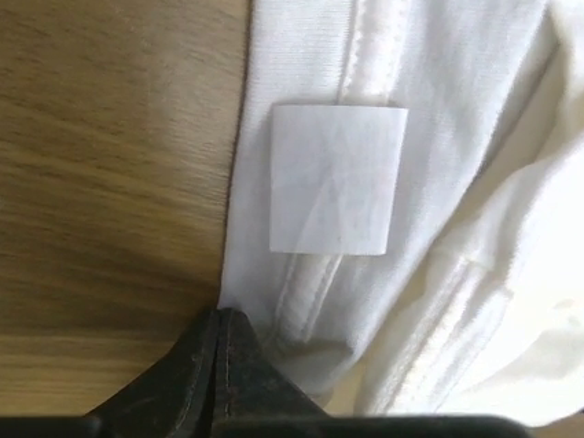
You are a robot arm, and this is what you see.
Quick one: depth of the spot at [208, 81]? 103 millimeters
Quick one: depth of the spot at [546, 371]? 199 millimeters
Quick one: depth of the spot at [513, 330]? 177 millimeters
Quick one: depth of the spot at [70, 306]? 124 millimeters
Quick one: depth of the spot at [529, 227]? 134 millimeters
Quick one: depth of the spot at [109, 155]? 104 millimeters
